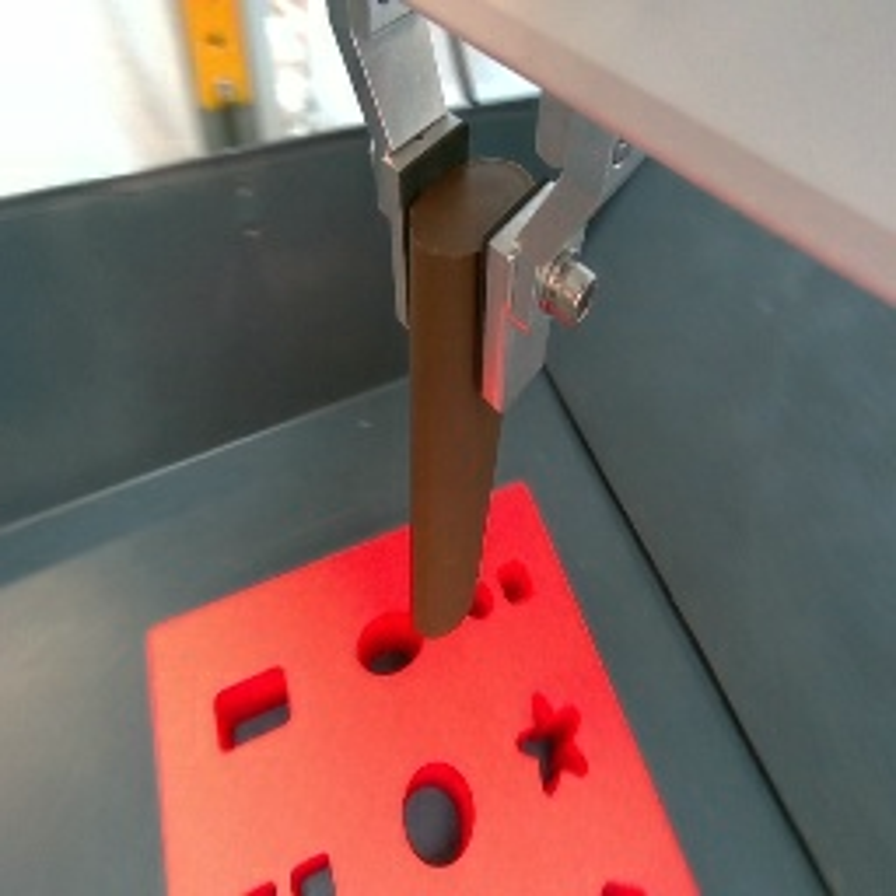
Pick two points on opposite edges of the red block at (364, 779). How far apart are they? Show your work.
True span: about 22.9 cm
Edge pixels: (167, 855), (612, 685)
Span in the image = sqrt((612 - 167)^2 + (855 - 685)^2) = 476 px
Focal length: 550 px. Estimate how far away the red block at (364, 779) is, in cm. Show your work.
Distance = focal length * true span / span in the image = 550 * 22.9 / 476 = 26.5 cm
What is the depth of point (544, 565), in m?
0.330
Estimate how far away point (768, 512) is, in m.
0.347
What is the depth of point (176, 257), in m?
0.325
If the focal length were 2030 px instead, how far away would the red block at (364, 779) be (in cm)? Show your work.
Distance = focal length * true span / span in the image = 2030 * 22.9 / 476 = 97.7 cm
